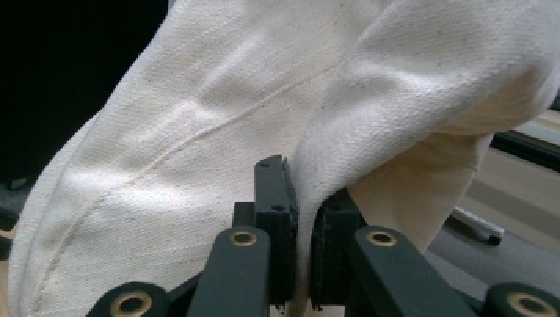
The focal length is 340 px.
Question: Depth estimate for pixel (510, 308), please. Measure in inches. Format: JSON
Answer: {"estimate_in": 2.2}

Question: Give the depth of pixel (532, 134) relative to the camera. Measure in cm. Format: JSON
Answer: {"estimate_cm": 109.4}

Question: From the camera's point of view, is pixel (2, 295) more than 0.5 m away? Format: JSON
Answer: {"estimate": false}

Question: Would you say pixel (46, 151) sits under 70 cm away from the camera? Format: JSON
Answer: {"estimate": false}

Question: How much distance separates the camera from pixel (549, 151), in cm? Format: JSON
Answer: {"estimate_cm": 89.9}

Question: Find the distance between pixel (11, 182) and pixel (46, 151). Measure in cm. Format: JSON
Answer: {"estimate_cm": 19.1}

